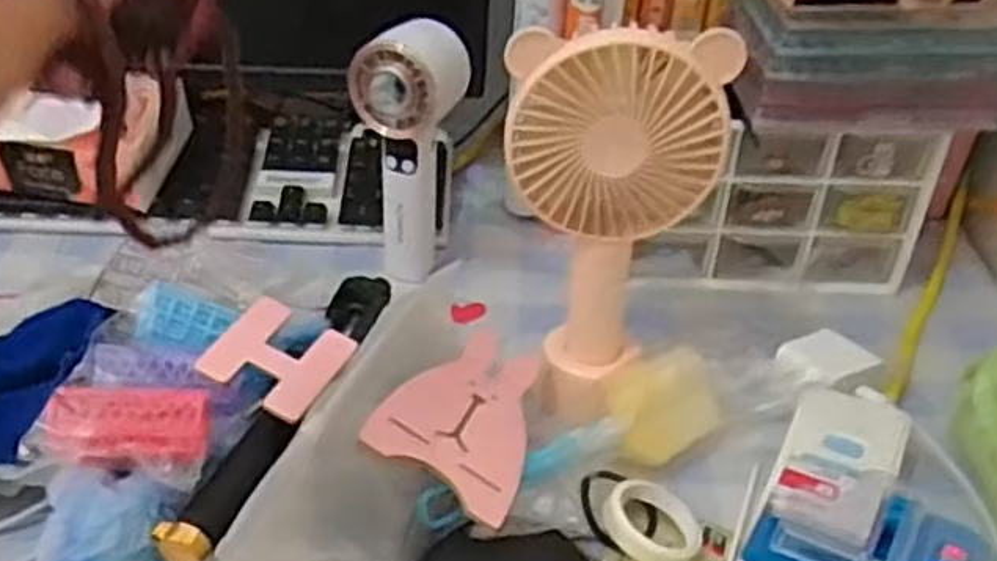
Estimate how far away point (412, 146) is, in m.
0.605
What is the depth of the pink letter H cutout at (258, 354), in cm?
49.3
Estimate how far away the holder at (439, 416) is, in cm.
49.1
